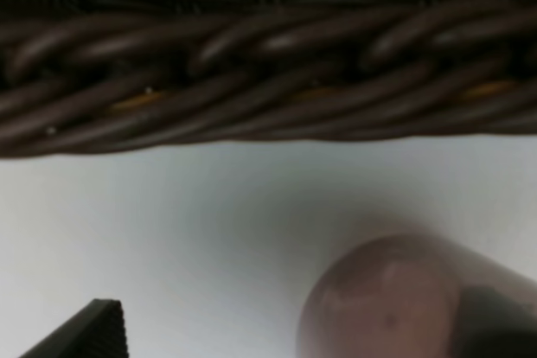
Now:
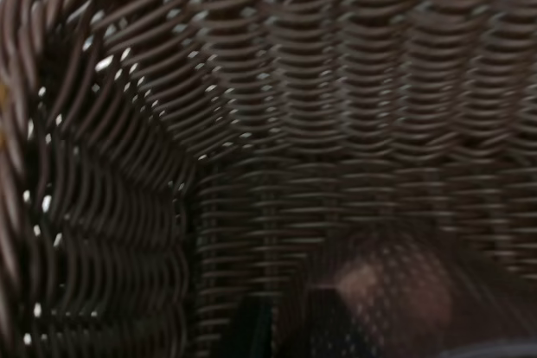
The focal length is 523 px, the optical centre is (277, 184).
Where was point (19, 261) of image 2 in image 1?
out of view
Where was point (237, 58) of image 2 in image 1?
out of view
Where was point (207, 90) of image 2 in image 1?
out of view
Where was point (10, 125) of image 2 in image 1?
out of view
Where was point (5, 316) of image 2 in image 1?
out of view
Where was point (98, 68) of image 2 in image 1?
out of view
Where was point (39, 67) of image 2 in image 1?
out of view
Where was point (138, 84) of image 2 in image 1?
out of view
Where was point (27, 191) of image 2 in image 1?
out of view
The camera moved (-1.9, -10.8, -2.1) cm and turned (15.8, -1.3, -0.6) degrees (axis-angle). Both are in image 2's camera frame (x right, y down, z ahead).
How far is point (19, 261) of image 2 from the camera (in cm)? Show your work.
In image 1: out of view, so can't triangulate
Depth ≈ 11.5 cm
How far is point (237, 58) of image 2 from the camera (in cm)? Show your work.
In image 1: out of view, so can't triangulate
Depth ≈ 16.8 cm
